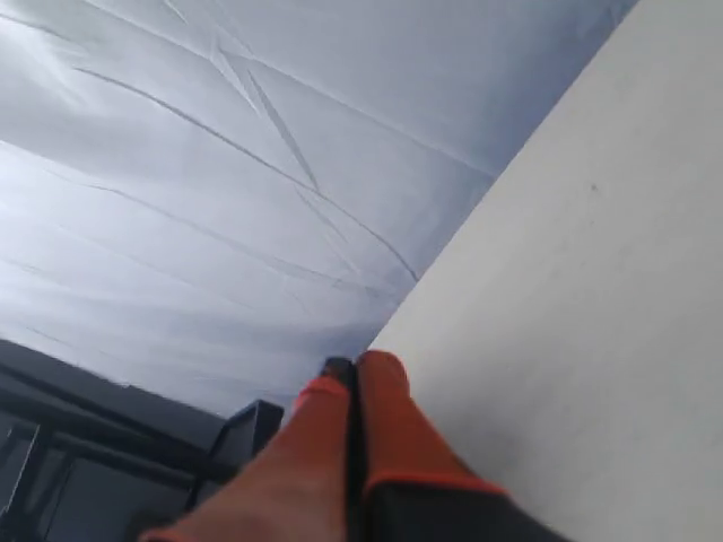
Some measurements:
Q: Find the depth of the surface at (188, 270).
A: It's about 0.924 meters away.
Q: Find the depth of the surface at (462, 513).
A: It's about 0.064 meters away.
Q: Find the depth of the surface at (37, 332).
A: It's about 1.031 meters away.
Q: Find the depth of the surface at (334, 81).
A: It's about 0.728 meters away.
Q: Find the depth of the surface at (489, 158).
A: It's about 0.768 meters away.
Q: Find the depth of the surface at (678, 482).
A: It's about 0.301 meters away.
